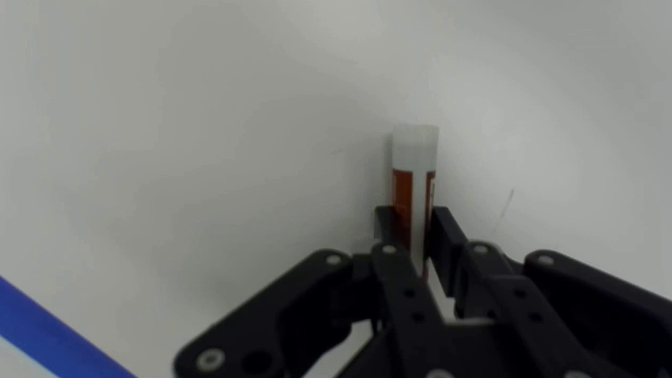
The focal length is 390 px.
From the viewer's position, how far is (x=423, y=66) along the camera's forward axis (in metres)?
0.17

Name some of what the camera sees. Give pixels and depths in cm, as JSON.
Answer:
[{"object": "marker", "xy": [415, 149], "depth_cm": 15.7}]

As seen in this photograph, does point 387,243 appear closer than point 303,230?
Yes

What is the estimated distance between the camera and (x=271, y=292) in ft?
0.34

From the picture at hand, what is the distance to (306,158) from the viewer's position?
0.18m

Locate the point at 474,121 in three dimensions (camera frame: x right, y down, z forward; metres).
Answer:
(0.063, -0.031, 0.178)

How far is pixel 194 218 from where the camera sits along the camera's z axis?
181mm

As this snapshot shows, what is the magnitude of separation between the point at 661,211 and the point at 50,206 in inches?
11.25

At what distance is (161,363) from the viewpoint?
7.49 inches

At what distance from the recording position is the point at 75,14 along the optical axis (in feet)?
0.55

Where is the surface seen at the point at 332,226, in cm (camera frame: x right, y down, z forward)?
(-0.2, 1.7, 18.3)

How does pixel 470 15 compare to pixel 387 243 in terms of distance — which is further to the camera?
pixel 470 15

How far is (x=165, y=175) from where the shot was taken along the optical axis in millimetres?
178

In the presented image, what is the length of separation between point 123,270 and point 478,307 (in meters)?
0.16

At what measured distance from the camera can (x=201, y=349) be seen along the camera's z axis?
0.278 ft

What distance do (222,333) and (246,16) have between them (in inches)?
5.26

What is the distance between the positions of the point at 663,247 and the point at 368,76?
167 mm
